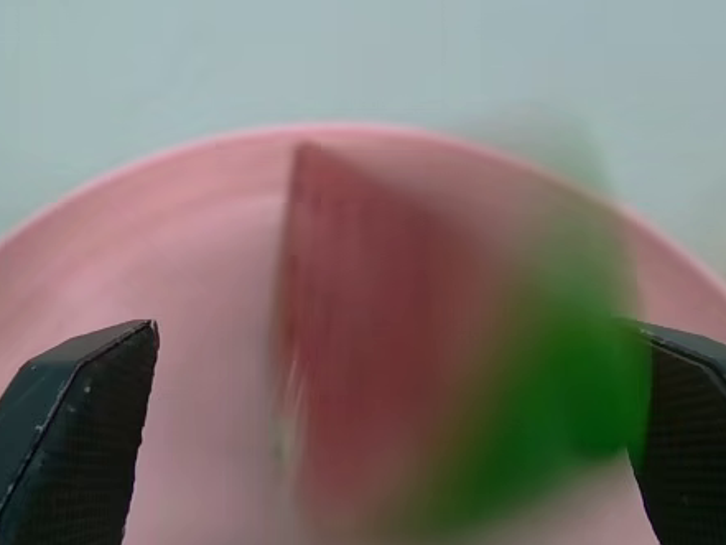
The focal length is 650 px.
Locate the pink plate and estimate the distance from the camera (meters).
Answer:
(43, 331), 0.144 meters

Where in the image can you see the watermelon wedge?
(455, 366)

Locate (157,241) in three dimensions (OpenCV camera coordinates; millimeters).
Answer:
(-50, -8, 155)

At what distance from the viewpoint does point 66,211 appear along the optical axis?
0.152 m

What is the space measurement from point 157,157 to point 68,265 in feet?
0.111

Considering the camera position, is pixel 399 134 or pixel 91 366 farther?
pixel 399 134

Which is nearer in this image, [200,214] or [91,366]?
[91,366]

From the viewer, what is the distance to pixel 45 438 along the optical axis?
0.063 m

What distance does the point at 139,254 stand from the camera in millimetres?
154

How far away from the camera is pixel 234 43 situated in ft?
0.640

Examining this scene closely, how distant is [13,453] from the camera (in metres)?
0.061

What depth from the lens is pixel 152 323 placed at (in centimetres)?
10.0

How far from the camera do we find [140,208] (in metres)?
0.155

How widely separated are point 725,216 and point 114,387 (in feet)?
0.550

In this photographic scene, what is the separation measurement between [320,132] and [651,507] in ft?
0.333

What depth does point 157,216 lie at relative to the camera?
0.156 meters

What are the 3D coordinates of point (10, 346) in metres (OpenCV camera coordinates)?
(-0.080, 0.017, 0.142)
